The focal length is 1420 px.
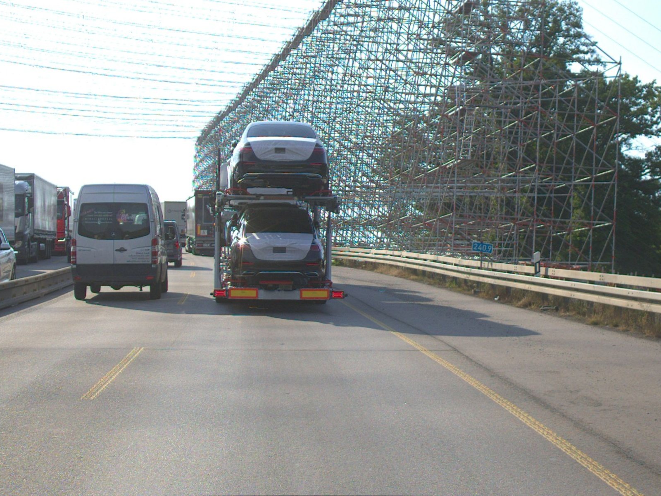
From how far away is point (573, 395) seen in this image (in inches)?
529

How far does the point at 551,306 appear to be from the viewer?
3037 centimetres

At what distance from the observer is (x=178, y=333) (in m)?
21.2

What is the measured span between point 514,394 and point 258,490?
5.60 metres

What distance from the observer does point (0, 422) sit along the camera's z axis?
1117 cm

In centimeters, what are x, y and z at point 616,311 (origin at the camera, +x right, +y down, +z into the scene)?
(502, 112, 2500)

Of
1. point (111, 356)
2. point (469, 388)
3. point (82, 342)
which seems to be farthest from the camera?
point (82, 342)

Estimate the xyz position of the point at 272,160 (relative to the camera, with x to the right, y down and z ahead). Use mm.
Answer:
(-1090, -1645, 26786)

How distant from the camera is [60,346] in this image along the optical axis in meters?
18.6

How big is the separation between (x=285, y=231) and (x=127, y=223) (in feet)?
16.9

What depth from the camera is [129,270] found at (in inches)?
1212

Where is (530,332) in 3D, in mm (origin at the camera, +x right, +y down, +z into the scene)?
(3130, 1313, 22198)

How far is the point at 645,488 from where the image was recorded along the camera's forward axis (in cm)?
864

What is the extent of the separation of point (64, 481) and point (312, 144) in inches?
731

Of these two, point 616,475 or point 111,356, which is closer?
point 616,475

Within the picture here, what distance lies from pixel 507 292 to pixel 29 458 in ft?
85.5

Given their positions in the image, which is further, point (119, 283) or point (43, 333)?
point (119, 283)

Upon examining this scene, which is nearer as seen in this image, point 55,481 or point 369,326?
point 55,481

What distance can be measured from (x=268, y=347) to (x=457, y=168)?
36.9 m

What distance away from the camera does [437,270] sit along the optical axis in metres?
49.2

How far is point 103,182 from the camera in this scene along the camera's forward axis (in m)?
30.9

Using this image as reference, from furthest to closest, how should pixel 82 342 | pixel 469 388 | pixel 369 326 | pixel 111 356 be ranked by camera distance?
pixel 369 326 → pixel 82 342 → pixel 111 356 → pixel 469 388

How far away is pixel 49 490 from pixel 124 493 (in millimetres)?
465
